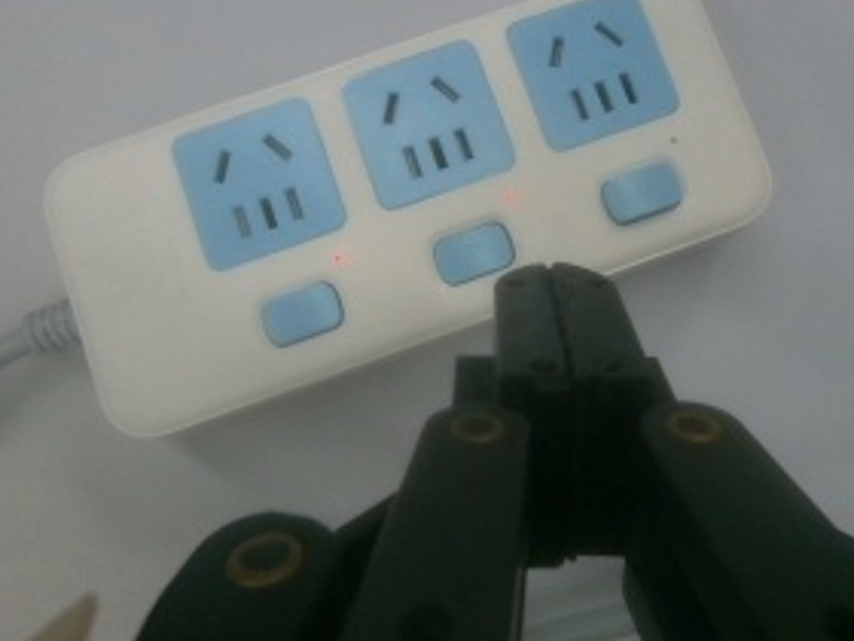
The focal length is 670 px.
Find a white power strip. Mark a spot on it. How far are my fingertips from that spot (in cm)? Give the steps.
Where the fingertips would meet: pixel (542, 313), depth ≈ 11.2 cm
White power strip: pixel (291, 233), depth ≈ 15.3 cm
Forward = object depth - fingertip depth = 15.3 - 11.2 = 4.1 cm
Right of the fingertips ≈ -5.5 cm
Down from the fingertips ≈ -1.6 cm
Distance = sqrt(forward^2 + right^2 + down^2) = sqrt(4.1^2 + (-5.5)^2 + (-1.6)^2) = 7.0 cm
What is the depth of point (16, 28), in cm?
18.6
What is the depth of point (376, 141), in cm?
15.6
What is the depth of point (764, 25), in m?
0.193
